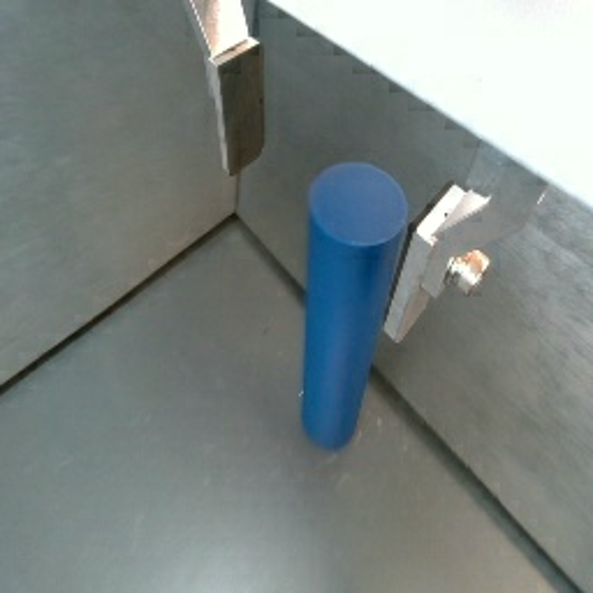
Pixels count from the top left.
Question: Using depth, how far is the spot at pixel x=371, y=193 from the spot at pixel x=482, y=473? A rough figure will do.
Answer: 171 mm

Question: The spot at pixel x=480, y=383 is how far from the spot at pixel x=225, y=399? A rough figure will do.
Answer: 178 mm

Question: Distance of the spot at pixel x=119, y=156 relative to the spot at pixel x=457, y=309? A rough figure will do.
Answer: 284 mm

